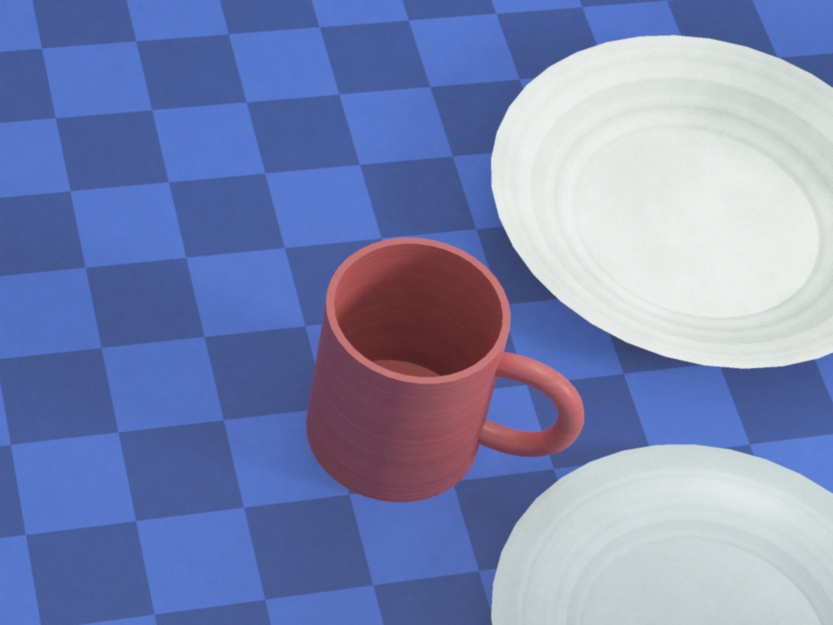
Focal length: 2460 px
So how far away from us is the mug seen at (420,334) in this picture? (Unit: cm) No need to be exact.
~98 cm.
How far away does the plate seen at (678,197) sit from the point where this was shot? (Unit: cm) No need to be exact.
~107 cm.
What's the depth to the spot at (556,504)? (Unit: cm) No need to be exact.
~95 cm.
